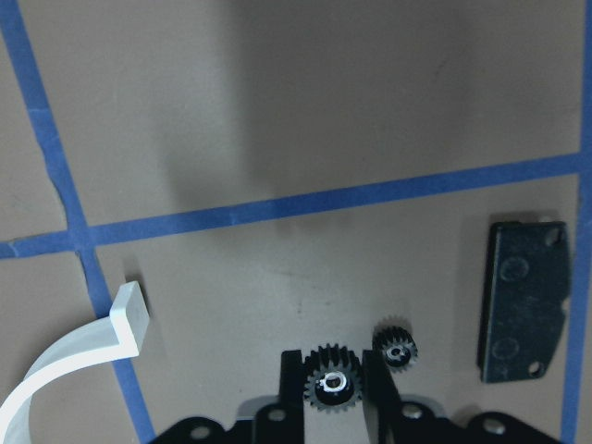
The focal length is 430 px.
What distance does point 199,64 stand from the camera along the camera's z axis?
17.9cm

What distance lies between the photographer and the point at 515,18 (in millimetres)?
181

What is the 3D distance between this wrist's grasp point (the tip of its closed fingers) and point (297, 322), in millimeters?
63

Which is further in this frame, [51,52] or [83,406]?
[83,406]

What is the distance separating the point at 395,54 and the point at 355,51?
0.017 m

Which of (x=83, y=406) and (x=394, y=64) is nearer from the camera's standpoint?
(x=394, y=64)

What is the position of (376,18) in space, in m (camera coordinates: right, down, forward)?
(0.032, -0.085, 0.178)

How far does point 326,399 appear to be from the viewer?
0.150 metres

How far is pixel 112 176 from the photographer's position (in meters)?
0.192

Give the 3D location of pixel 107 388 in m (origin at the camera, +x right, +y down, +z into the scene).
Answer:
(-0.102, 0.088, 0.228)

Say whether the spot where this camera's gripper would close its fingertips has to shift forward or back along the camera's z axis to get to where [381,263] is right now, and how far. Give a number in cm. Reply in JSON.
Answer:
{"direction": "forward", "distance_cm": 5.3}

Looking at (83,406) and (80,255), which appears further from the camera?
(83,406)

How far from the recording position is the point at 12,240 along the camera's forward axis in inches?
7.83

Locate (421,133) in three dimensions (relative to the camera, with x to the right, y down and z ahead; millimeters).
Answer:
(56, -41, 194)

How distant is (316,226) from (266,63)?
0.250ft

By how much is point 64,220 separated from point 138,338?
2.51 inches

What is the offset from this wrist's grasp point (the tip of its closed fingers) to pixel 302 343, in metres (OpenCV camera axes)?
(-0.011, 0.006, 0.066)

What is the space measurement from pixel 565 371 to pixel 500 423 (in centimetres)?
17.5

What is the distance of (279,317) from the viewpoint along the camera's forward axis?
220 millimetres

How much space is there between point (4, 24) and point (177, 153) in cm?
8.2

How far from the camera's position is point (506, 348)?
0.223 m

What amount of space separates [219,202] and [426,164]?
0.320 ft

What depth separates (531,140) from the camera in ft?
0.649

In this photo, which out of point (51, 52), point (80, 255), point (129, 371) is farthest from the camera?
point (129, 371)

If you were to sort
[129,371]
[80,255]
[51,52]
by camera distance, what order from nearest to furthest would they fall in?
1. [51,52]
2. [80,255]
3. [129,371]

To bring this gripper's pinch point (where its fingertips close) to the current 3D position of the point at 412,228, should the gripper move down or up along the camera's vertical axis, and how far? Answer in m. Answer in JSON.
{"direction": "up", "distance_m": 0.055}

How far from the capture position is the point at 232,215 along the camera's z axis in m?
0.201
